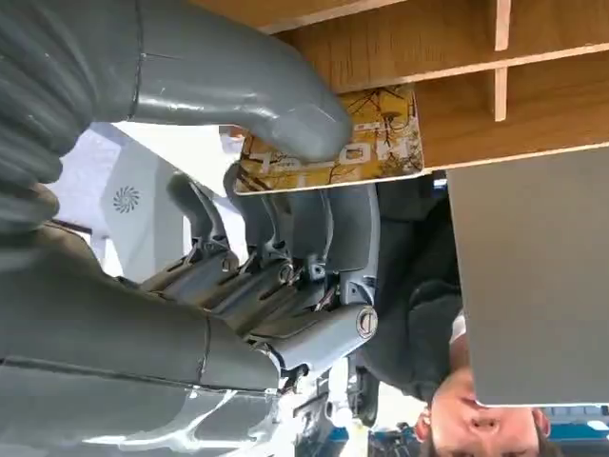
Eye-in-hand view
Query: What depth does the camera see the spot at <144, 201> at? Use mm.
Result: 1273
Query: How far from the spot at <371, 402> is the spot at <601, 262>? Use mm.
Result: 1717
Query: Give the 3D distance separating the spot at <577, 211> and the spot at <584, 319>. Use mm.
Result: 81
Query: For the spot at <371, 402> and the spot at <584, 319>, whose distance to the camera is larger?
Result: spot at <371, 402>
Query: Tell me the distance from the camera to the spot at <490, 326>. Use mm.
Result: 272
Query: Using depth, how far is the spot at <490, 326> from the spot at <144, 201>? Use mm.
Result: 1176
